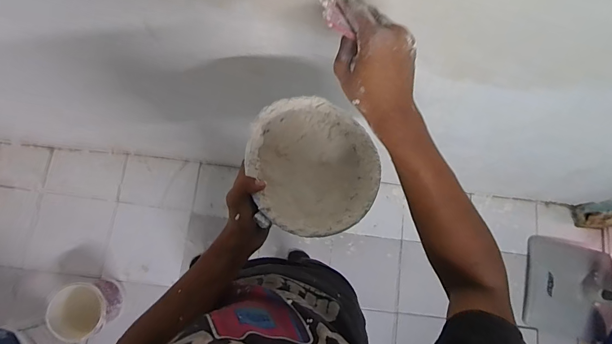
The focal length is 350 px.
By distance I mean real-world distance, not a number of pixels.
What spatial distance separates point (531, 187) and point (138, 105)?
4.690 ft

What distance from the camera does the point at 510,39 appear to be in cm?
102.0

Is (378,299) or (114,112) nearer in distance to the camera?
(114,112)

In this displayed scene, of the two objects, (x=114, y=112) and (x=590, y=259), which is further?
(x=590, y=259)

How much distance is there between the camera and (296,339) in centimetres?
33.9

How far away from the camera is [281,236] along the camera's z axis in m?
1.39

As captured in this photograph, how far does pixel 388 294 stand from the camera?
4.653 ft

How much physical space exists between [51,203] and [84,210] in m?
0.12

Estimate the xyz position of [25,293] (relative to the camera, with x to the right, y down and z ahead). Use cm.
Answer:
(-95.7, 41.6, 119.7)

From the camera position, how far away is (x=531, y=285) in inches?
55.31

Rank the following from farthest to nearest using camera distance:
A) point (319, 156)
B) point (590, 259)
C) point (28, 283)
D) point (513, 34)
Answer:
point (590, 259) → point (28, 283) → point (513, 34) → point (319, 156)

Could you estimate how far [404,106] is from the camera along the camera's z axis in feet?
1.17

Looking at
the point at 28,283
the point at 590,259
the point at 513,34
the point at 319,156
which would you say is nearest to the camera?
the point at 319,156

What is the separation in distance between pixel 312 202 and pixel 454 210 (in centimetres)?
21.7

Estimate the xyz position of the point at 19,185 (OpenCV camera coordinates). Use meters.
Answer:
(-1.085, 0.052, 1.329)

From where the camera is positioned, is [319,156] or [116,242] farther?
[116,242]

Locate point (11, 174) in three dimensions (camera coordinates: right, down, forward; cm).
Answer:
(-110.9, 0.8, 131.9)

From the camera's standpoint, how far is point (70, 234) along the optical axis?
1.30m

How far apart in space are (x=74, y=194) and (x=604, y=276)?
2.05m

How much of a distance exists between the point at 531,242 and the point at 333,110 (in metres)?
1.30

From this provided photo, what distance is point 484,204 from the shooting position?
4.748 ft

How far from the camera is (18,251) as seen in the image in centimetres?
126.6

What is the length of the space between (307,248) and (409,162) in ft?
3.51
